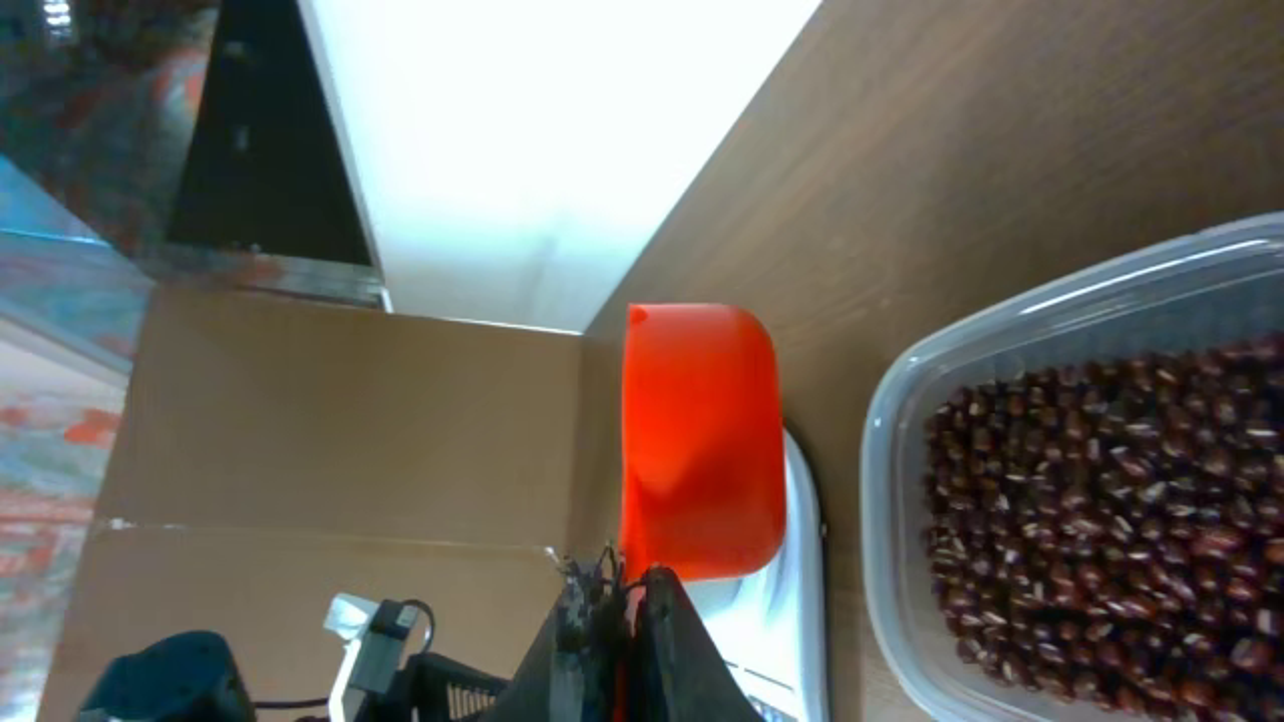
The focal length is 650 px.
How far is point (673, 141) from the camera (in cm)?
66.3
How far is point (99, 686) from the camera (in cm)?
33.8
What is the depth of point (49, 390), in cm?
173.8
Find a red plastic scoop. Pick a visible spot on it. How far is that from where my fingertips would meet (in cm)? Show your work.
Where the fingertips would meet: pixel (635, 598), depth ~ 9.5 cm
Red plastic scoop: pixel (703, 522), depth ~ 11.4 cm
Forward = object depth - fingertip depth = 11.4 - 9.5 = 1.9 cm
Right of the fingertips ~ 1.2 cm
Down from the fingertips ~ -0.6 cm
Total distance = sqrt(forward**2 + right**2 + down**2) = sqrt(1.9**2 + 1.2**2 + (-0.6)**2) = 2.3 cm
